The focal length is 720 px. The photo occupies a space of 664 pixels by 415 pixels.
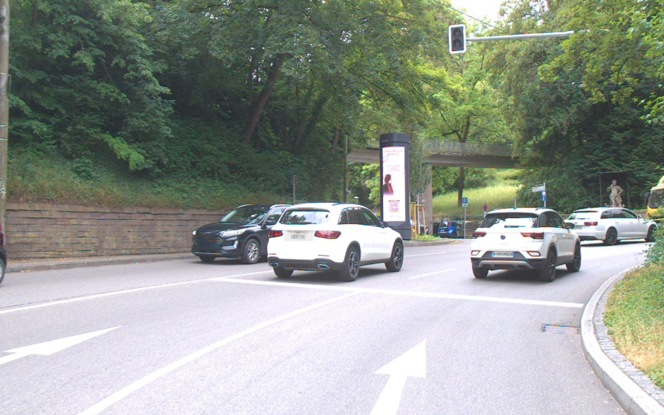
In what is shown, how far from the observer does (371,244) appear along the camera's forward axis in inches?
656

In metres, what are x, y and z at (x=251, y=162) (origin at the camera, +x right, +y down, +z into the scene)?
(-3.43, -1.84, 30.67)

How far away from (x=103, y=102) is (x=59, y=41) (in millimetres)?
3301

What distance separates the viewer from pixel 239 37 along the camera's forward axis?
24547mm

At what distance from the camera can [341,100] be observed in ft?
103

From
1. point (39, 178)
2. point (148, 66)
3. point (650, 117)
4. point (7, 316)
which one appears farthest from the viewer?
point (148, 66)

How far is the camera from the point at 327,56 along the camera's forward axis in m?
24.0

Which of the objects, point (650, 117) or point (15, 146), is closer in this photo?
point (650, 117)

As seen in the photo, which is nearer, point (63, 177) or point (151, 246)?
point (63, 177)

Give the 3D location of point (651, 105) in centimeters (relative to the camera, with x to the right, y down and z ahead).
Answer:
(378, -115, 862)

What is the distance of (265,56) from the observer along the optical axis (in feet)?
77.4

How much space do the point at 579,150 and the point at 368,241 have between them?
1925 inches

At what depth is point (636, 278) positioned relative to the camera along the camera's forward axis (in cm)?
1395

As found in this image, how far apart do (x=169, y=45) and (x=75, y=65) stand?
6772 mm

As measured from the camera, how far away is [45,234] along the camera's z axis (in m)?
21.2

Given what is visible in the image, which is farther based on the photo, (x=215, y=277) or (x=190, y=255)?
(x=190, y=255)

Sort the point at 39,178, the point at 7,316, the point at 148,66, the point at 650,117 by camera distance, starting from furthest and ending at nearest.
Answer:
the point at 148,66 > the point at 39,178 > the point at 7,316 > the point at 650,117

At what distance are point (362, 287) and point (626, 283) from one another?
5014 millimetres

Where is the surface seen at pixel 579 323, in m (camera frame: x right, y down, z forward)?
(3.54, 1.58, 10.44)

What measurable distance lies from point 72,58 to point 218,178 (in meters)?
7.39

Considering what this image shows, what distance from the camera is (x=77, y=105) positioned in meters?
23.5

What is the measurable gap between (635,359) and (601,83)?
10.7m

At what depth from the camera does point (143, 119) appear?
83.3ft
